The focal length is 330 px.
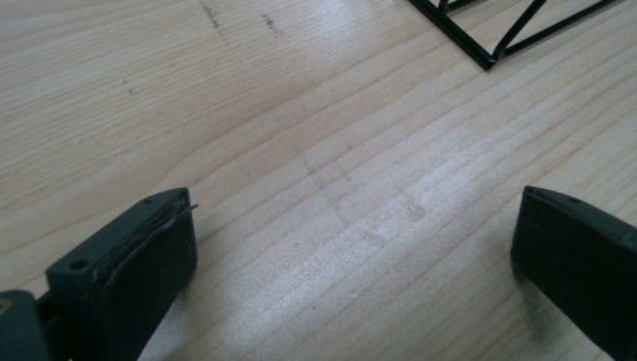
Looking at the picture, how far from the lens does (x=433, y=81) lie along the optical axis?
0.129 metres

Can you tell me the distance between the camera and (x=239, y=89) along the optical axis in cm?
12.9

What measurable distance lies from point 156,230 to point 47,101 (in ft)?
0.334

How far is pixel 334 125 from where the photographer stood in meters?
0.121

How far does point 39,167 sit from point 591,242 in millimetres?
163

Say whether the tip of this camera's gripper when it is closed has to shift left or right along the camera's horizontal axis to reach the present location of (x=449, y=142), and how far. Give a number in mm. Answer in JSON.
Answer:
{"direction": "right", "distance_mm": 38}

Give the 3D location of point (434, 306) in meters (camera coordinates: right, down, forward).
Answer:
(0.034, 0.036, 0.094)

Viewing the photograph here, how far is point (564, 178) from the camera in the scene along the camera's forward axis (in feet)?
0.364

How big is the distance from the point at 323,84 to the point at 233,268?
0.076 m

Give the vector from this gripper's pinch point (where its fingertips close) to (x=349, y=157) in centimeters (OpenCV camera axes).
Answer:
(0.1, -1.6, 0.2)

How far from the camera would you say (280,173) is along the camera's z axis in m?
0.113

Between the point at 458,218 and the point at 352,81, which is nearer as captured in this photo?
the point at 458,218

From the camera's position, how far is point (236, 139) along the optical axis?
0.391 feet

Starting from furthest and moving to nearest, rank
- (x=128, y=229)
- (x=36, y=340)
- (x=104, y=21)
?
(x=104, y=21)
(x=128, y=229)
(x=36, y=340)

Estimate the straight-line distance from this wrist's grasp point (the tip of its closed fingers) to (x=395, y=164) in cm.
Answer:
2.2

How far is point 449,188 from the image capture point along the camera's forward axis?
0.110 metres

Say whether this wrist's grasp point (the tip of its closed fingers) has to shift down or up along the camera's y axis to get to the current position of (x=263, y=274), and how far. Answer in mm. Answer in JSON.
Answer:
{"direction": "down", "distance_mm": 21}

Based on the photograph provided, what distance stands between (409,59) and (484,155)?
1.98 inches

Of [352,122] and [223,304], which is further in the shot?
[352,122]

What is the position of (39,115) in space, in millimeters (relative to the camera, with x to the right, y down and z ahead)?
(-108, -25, 125)

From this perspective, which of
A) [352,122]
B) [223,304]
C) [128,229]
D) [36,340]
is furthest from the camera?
[352,122]

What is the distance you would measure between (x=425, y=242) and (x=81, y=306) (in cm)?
8.7

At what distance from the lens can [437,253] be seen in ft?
0.330

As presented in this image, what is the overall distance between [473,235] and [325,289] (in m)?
0.050

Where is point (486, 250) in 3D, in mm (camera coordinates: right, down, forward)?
(52, 22, 101)

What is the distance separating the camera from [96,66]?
13.5cm

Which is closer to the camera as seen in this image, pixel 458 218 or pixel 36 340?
pixel 36 340
